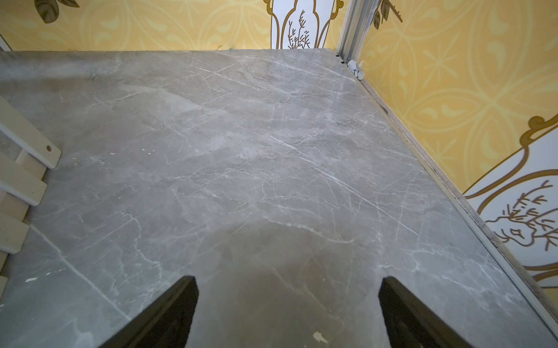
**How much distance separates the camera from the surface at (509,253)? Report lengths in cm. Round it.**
24

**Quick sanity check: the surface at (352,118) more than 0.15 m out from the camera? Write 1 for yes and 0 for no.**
1

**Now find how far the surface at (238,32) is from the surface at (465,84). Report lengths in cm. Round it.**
39

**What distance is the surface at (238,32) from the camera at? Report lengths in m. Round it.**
0.39

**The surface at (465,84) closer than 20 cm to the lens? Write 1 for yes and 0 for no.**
0

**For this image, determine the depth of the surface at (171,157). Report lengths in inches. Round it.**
9

